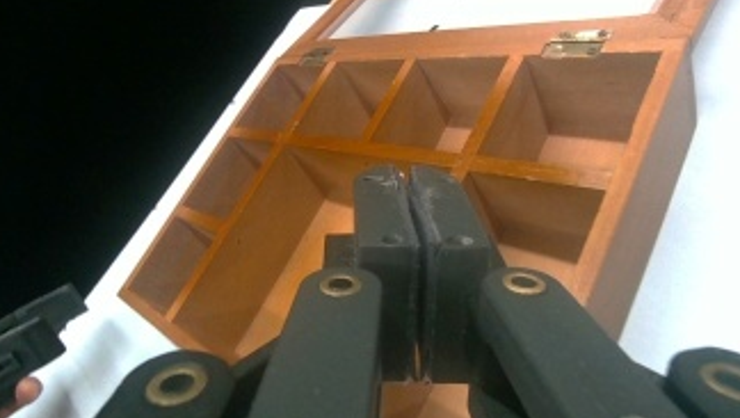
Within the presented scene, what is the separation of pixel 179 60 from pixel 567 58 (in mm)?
963

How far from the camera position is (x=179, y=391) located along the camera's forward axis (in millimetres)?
59

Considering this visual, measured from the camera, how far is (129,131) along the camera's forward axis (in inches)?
38.57

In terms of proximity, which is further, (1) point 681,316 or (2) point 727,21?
(2) point 727,21

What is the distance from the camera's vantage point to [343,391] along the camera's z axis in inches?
2.21

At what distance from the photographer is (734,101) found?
217mm

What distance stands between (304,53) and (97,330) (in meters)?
0.266

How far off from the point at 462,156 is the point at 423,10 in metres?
0.216

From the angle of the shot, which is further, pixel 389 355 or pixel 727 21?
pixel 727 21

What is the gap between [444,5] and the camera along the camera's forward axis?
1.216 ft

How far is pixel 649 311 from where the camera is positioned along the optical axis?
189mm

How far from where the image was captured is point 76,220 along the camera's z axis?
0.955 metres

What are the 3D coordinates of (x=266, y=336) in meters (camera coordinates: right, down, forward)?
(-0.060, 0.073, 0.283)

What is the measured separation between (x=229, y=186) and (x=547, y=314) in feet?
0.942

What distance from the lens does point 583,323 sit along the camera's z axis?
6.7 centimetres

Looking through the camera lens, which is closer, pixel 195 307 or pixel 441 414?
pixel 441 414

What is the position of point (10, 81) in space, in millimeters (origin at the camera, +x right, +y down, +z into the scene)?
(-610, -217, 830)

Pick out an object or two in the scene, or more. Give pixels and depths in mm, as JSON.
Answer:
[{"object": "box", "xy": [432, 119], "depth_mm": 285}]
